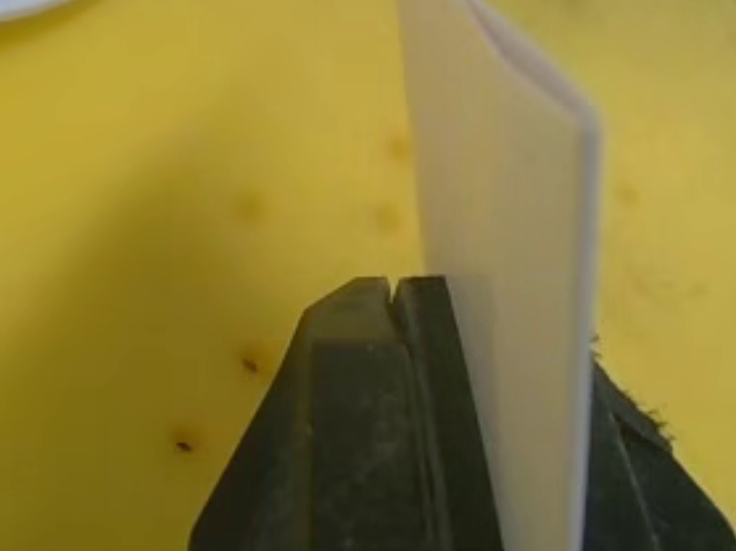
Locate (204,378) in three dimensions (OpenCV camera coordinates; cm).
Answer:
(-1.9, 1.2, 12.0)

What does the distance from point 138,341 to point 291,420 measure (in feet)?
0.162

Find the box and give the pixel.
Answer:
(505, 388)

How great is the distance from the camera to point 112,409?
0.367 ft

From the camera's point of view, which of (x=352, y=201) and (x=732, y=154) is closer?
(x=352, y=201)

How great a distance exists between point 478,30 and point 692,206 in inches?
5.60

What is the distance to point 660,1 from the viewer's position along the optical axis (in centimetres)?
23.4

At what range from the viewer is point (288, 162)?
145 mm

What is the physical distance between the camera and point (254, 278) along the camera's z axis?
0.131m

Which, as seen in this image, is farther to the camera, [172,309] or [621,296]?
[621,296]

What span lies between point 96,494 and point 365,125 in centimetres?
7.3

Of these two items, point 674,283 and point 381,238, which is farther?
point 674,283

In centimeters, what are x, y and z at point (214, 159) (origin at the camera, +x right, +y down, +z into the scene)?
(-2.0, -1.5, 13.8)

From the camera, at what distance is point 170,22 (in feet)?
0.482

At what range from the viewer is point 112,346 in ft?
0.380

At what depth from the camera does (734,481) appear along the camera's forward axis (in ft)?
0.561

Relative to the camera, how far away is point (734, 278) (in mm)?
198
